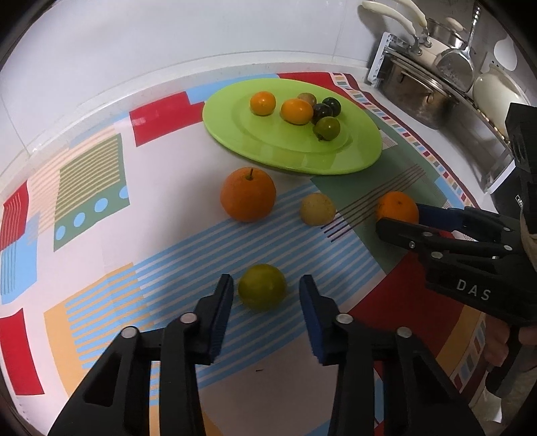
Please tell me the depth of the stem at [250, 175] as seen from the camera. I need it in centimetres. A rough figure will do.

13

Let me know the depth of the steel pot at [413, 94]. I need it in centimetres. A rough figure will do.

29

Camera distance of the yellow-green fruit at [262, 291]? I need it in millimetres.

111

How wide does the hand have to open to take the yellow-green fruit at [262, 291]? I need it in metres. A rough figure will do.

0.03

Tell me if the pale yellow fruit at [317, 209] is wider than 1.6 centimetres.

Yes

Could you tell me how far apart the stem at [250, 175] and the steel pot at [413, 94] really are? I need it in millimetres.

439

